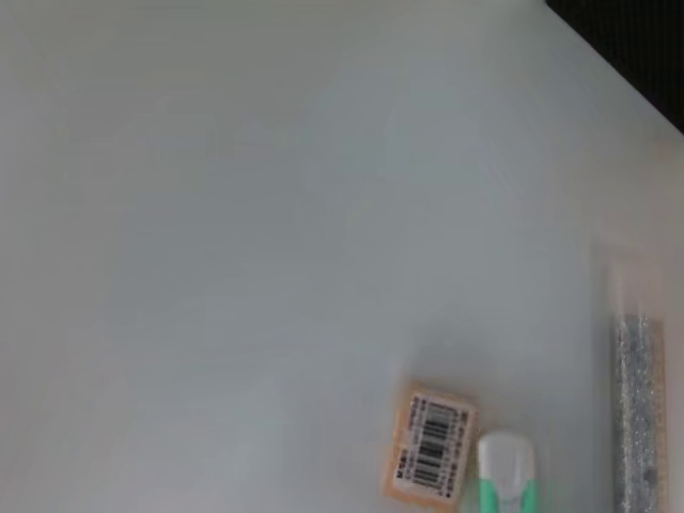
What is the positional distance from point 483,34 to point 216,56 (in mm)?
88

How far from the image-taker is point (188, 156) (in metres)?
0.212

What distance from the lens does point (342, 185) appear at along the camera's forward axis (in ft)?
0.679

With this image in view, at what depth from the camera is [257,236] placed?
206mm

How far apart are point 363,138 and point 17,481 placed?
0.151 meters

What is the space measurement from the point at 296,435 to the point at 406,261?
2.46 inches

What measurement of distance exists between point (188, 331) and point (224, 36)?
9.9 cm

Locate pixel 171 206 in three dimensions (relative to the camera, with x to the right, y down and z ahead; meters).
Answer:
(-0.058, -0.017, 0.210)

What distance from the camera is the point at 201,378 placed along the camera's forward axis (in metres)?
0.200

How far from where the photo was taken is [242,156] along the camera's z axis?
21.1 cm

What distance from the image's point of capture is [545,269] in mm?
198

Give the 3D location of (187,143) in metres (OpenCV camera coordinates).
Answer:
(-0.053, -0.038, 0.213)

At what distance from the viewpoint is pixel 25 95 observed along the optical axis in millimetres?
220

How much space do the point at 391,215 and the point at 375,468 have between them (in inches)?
3.03

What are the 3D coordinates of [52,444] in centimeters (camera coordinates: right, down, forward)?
(-9.1, 5.7, 20.0)

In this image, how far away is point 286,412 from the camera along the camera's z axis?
0.196 m

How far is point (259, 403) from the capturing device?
197 millimetres

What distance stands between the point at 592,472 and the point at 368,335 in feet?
0.245
